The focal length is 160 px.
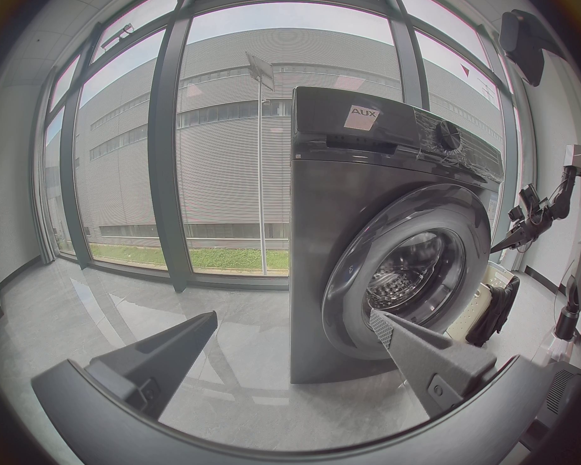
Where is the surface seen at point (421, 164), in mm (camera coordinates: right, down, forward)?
(228, -118, 224)

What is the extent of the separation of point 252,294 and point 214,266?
0.33m

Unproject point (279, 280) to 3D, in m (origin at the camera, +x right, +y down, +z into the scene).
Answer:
(-0.074, 0.318, 1.049)

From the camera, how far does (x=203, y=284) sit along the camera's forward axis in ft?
3.31

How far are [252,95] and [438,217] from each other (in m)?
0.99

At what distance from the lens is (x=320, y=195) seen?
0.819 ft

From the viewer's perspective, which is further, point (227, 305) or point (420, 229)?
point (227, 305)

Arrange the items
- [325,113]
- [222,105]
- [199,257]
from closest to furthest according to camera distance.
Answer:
[325,113] < [222,105] < [199,257]

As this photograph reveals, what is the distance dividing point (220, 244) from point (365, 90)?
1286mm

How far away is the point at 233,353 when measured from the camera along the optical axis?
583 millimetres

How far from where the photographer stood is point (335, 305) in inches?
11.11

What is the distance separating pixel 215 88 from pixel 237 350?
4.456ft

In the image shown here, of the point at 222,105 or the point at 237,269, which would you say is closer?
the point at 222,105

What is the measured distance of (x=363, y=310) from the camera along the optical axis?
1.041 feet

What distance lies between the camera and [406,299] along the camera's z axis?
423 millimetres

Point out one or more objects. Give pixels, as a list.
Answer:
- clothes [496,307]

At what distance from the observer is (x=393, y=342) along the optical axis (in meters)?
0.07

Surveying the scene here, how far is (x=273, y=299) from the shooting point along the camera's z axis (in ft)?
3.06
